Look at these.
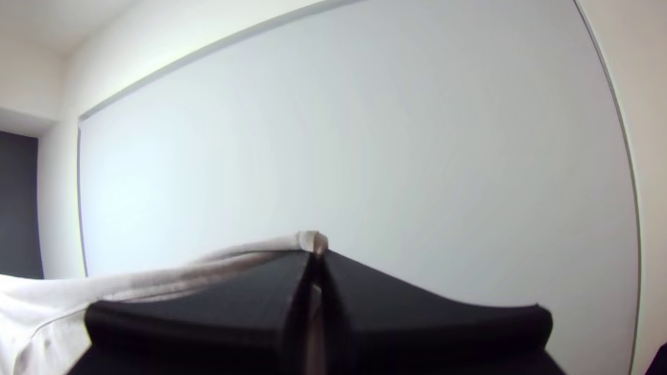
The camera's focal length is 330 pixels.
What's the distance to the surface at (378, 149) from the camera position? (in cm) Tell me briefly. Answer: Approximately 70.7 centimeters.
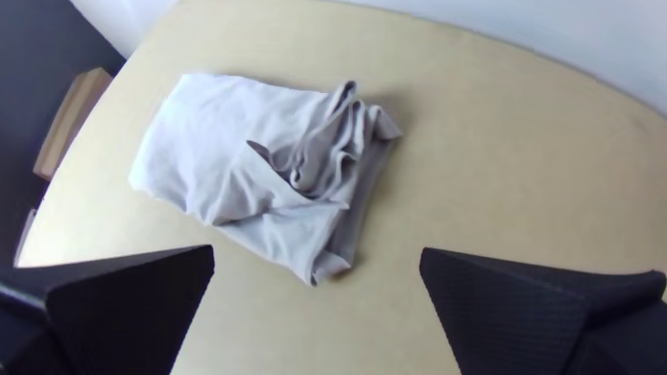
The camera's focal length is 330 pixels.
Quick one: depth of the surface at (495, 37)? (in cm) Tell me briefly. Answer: Roughly 40.2 centimeters from the viewpoint.
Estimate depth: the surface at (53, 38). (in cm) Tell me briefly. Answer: Close to 96.2 centimeters.
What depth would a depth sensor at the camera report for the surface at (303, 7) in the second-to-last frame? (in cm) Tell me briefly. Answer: It's about 76.0 centimeters away.
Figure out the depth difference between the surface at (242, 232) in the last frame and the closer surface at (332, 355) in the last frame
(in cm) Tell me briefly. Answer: by 5.6 centimeters
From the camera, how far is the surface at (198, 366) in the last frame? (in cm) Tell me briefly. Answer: It's 31.1 centimeters away.
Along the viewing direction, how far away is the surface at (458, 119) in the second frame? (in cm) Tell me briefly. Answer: 35.0 centimeters from the camera.
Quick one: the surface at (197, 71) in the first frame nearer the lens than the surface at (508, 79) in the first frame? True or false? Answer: False
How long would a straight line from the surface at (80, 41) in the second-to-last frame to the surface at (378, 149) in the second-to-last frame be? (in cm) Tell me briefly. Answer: Roughly 150.3 centimeters in a straight line.
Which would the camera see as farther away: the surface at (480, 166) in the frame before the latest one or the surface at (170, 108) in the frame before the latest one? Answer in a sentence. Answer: The surface at (170, 108) in the frame before the latest one is further.
